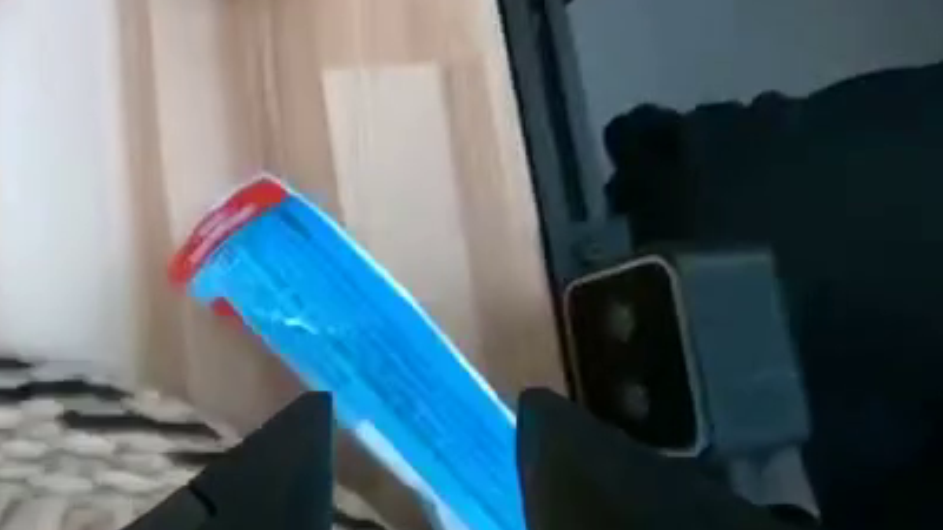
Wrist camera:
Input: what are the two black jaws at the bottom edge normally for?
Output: gripping and picking up objects
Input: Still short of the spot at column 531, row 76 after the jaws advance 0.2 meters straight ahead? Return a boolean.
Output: false
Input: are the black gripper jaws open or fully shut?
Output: They're open, with a gap between them.
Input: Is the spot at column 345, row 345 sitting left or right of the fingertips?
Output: left
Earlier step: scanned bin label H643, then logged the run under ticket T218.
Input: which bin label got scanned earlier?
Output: The scanned bin label was H643.
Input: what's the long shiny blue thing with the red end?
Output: a plastic packet
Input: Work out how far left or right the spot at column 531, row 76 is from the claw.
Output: right: 0.040 meters
